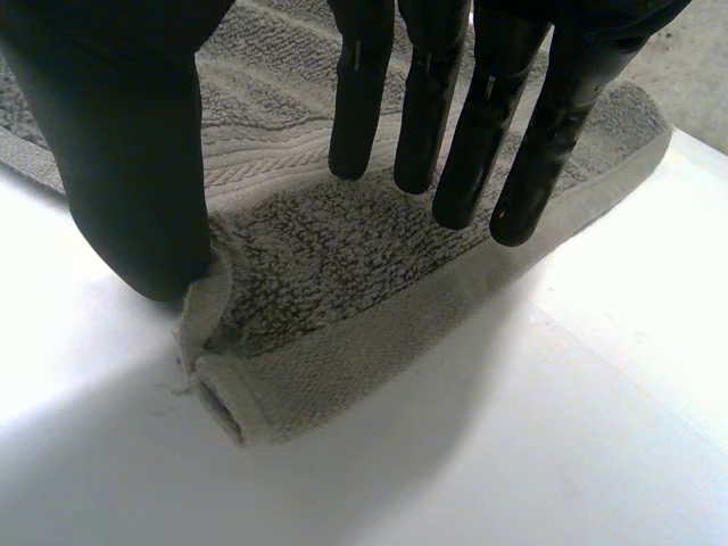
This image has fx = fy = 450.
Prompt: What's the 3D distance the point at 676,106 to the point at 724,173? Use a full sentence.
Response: Measured point to point, the point at 676,106 and the point at 724,173 are 4.2 inches apart.

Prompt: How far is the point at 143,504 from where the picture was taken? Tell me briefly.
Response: The point at 143,504 sits 5.5 inches from the camera.

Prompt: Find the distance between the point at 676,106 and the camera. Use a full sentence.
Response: The image puts the point at 676,106 at a depth of 21.4 inches.

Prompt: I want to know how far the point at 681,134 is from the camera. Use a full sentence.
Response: Looking through the camera, the point at 681,134 is about 21.1 inches away.

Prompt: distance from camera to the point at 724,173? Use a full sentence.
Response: The point at 724,173 has a depth from the camera of 19.4 inches.

